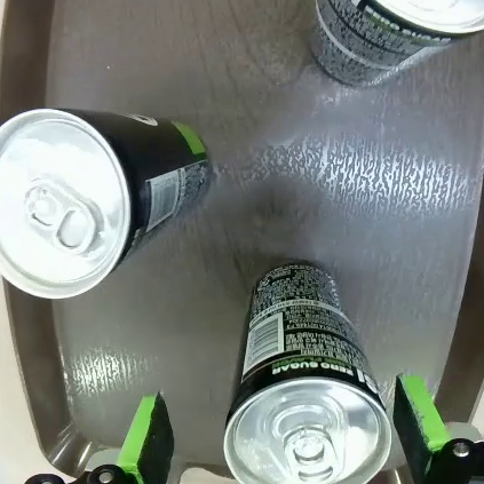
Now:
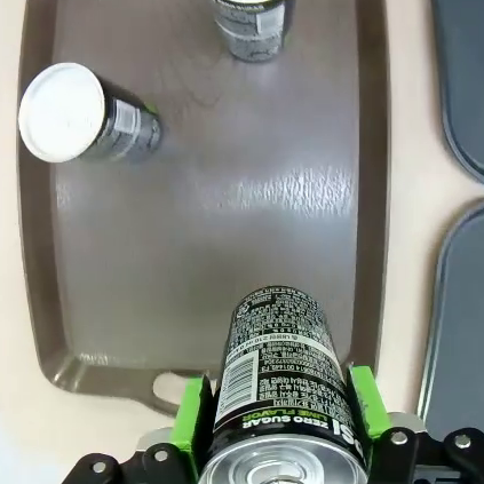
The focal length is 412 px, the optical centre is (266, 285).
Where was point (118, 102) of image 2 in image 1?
[153, 182]
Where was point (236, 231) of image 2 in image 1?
hidden
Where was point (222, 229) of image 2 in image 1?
hidden
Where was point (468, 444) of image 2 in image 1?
on the gripper
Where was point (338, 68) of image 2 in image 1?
[466, 110]
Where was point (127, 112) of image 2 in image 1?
[168, 188]
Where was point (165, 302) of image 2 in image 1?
[199, 394]
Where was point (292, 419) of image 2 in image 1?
on the gripper
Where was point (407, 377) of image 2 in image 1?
hidden
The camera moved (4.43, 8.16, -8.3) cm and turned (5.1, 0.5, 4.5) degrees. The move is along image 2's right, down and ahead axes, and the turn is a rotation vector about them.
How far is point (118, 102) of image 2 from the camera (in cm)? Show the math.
Same point in image 1: (153, 182)
Lens distortion: too large to triangulate
Depth ≈ 19.9 cm
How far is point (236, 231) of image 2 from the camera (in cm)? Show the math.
Same point in image 1: hidden, so can't triangulate
Depth ≈ 31.7 cm
